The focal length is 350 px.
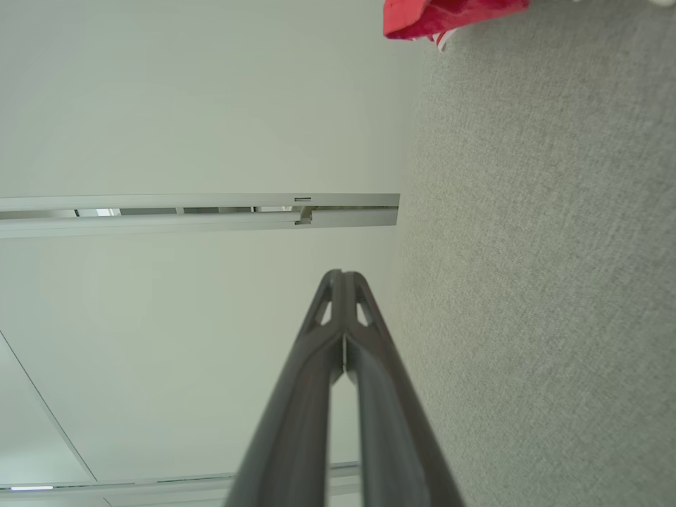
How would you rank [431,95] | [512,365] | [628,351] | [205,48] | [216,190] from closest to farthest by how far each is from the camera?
[628,351] < [512,365] < [431,95] < [205,48] < [216,190]

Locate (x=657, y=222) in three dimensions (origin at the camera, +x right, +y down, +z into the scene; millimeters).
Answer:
(112, -11, 119)

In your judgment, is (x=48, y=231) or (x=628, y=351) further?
(x=48, y=231)

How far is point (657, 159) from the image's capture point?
11.7cm

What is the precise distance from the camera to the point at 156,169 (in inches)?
24.85

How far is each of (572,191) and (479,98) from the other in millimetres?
106

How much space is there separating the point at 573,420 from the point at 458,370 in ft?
0.34

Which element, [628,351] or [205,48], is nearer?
[628,351]

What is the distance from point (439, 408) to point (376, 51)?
56.4cm

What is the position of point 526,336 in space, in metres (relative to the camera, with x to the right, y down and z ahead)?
(0.101, 0.045, 0.186)

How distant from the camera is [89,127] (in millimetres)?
581

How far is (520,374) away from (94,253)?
2.494ft

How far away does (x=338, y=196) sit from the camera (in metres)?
0.71

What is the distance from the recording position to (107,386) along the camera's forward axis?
835 millimetres

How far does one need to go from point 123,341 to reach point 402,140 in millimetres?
750

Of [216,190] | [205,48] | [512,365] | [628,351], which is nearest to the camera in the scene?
[628,351]

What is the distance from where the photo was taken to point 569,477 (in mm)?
161

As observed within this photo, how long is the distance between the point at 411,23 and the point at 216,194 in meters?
0.57

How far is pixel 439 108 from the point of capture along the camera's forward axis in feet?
0.98

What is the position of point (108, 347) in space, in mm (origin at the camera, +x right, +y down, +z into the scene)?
(-525, 217, 782)

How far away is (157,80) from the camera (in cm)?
56.5

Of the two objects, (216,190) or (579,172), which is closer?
(579,172)

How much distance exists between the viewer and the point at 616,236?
5.27 inches
